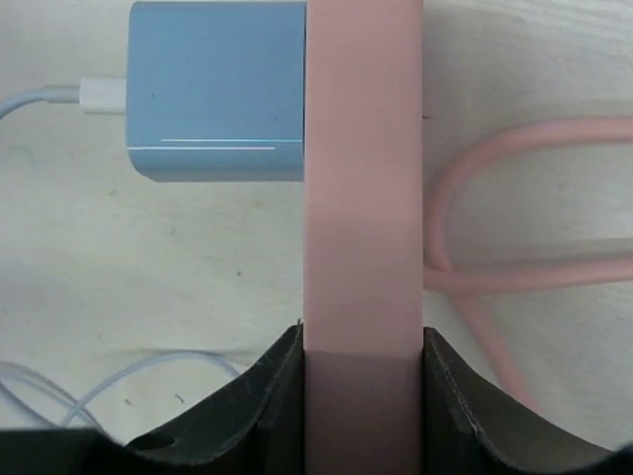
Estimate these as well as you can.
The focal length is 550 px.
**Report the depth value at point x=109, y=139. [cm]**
22.7 centimetres

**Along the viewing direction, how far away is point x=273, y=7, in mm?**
134 millimetres

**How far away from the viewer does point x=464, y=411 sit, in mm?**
89 millimetres

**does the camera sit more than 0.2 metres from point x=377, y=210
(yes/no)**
no

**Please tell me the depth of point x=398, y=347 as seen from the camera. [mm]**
118 millimetres

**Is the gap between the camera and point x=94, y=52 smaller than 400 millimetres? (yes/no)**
yes

